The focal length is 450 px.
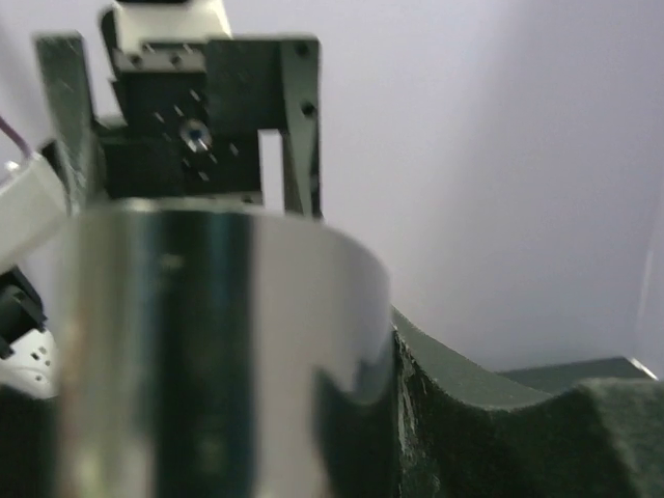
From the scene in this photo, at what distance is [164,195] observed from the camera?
245 mm

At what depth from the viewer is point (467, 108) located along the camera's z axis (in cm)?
66.5

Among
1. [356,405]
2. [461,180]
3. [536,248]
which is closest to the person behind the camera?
[356,405]

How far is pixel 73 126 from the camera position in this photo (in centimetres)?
19.9

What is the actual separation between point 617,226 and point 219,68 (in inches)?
28.83

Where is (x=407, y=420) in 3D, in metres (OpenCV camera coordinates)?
(0.014, 0.033, 0.086)

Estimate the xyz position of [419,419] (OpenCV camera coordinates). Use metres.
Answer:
(0.015, 0.029, 0.077)

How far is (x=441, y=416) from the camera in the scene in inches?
2.52

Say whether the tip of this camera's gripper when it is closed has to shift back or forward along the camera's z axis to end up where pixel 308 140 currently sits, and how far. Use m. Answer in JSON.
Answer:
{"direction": "forward", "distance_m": 0.070}

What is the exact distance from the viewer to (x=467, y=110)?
0.666 meters

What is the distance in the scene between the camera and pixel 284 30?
617 mm

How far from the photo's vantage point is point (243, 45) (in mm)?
225

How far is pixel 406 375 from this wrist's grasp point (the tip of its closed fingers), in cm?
6.4

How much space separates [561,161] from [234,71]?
618 millimetres

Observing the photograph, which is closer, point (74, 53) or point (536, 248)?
point (74, 53)

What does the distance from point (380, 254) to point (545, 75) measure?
1.151ft

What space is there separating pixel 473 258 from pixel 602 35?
1.181ft

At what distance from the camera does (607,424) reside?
3.4cm

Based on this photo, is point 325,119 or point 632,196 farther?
point 632,196

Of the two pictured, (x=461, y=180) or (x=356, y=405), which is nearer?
(x=356, y=405)

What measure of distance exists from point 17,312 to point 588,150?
2.542ft

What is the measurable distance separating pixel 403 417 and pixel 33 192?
0.361 meters

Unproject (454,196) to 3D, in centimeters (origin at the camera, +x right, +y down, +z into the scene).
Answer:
(18.9, -8.1, 70.8)

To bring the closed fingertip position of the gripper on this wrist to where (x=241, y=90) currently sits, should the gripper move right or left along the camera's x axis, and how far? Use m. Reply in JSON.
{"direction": "left", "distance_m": 0.039}

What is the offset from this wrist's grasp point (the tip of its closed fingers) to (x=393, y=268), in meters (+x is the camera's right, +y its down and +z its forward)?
(0.108, 0.014, 0.591)

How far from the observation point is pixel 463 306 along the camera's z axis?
0.772 meters

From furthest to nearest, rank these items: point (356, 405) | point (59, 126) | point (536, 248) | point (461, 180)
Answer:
point (536, 248)
point (461, 180)
point (59, 126)
point (356, 405)
